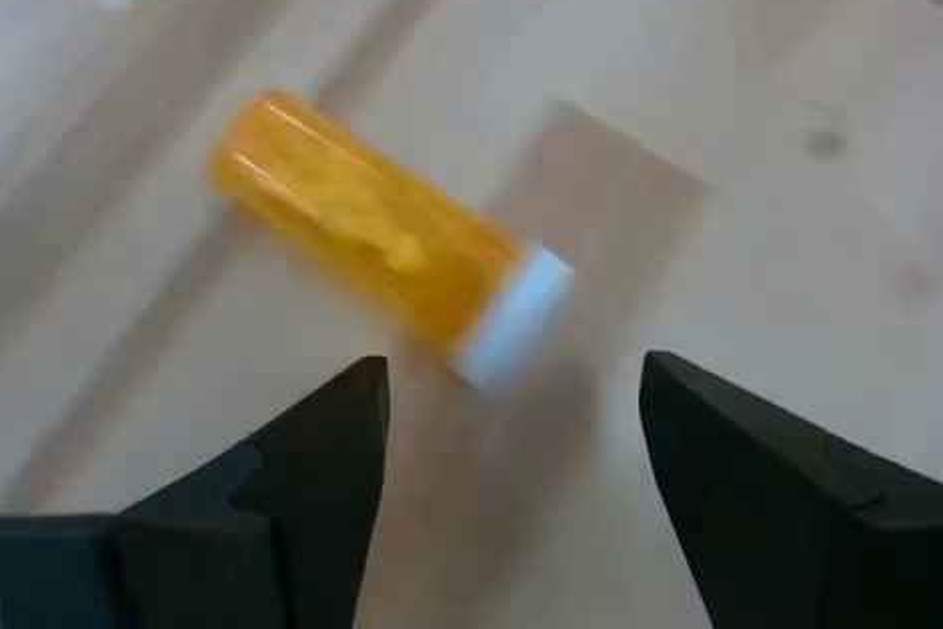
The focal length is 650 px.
Query: Work out how much the end effector should move sideways and vertically to point at the small orange medicine bottle located at 475,287. Answer in a sentence.
Result: You'd go 0.3 inches left and 0.5 inches up.
Query: Give the vertical distance between the gripper's pointing direction and the white cap located at 519,311 in the hand-mounted camera view. Tell me briefly.
Result: 0.4 inches up in the tool frame.
